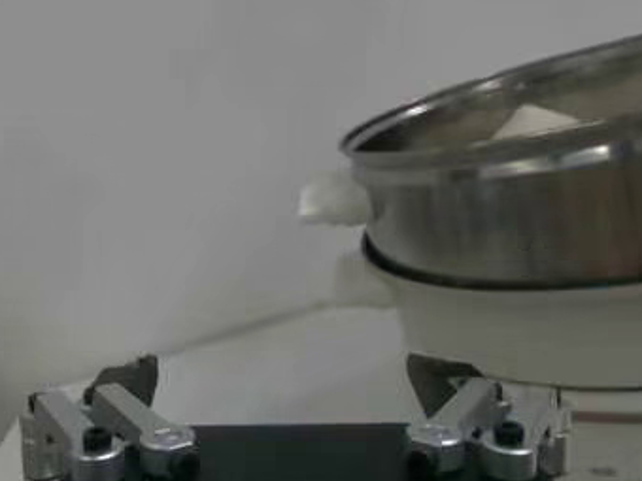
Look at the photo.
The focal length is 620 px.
What is the depth value of the spot at pixel (x=331, y=251)? A rough figure will do.

724 millimetres.

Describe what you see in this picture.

Your open two-fingered gripper is in front of a shiny metal steamer pot with a pale side handle, set on a white base on a light surface near a plain wall.

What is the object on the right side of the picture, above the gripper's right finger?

A metal steamer pot on a white base

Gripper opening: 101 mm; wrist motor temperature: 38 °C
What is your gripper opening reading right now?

101 mm

distance from camera to the spot at pixel (x=576, y=91)? A rough figure will do.

496 millimetres.

Does the spot at pixel (x=499, y=112) lie beyond 200 millimetres of the camera? (yes/no)

Yes.

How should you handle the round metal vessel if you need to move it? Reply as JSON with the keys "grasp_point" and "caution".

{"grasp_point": "the pale handle sticking out from its side", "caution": "keep it level and treat it as possibly hot"}

Looking at this photo, what's the depth of the steamer near (x=625, y=206)? A rough figure will do.

273 millimetres.

